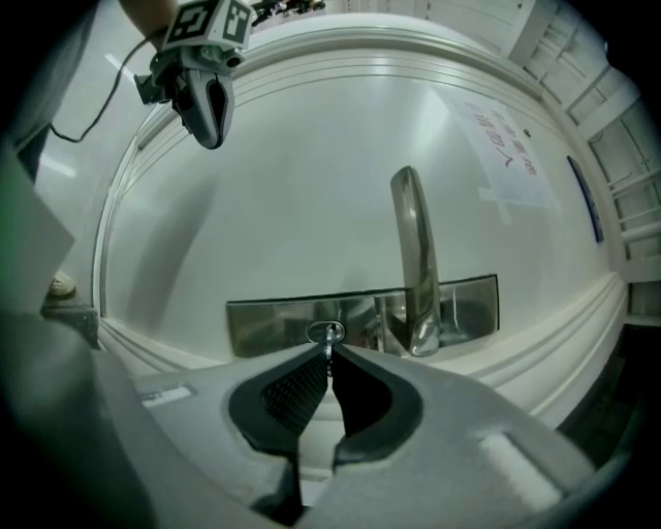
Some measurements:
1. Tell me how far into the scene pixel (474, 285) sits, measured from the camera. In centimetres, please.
13.6
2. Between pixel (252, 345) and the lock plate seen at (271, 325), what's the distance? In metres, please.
0.037
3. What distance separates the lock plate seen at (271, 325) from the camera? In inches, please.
6.2
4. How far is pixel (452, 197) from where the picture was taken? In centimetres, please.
15.5
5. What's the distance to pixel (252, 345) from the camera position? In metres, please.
0.159
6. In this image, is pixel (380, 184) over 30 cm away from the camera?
No.
